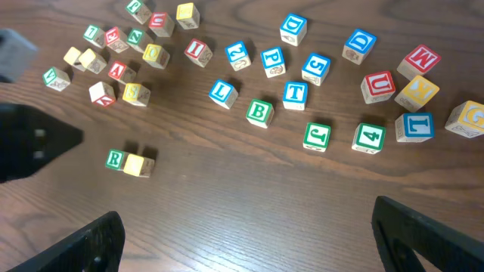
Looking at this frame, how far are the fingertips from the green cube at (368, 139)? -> 26.2 centimetres.
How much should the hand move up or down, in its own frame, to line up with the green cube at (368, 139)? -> Down: 5.9 centimetres.
